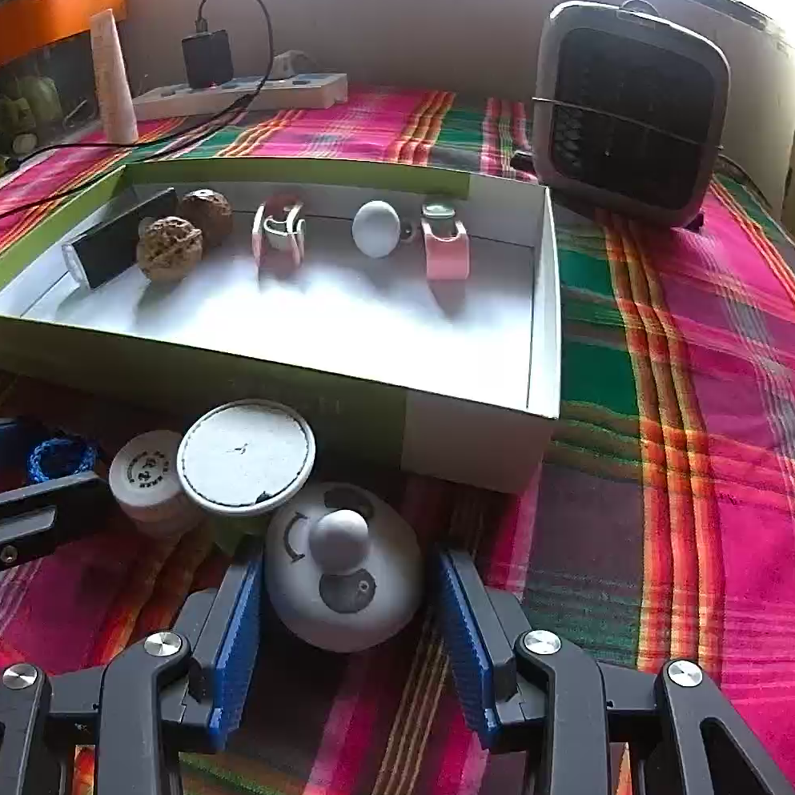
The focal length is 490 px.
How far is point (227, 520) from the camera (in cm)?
11.7
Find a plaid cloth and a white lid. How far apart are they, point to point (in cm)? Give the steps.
Plaid cloth: pixel (709, 449), depth ~ 14.5 cm
White lid: pixel (243, 453), depth ~ 11.7 cm
Difference in the image plane ~ 15.8 cm
Depth difference = 14.5 - 11.7 = 2.8 cm
Total distance = sqrt(difference in the image plane**2 + depth difference**2) = sqrt(15.8**2 + 2.8**2) = 16.0 cm
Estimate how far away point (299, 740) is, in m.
0.100
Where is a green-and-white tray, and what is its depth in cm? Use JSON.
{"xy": [477, 434], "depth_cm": 12.1}
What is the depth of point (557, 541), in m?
0.130
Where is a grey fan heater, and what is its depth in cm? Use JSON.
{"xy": [627, 122], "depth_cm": 20.8}
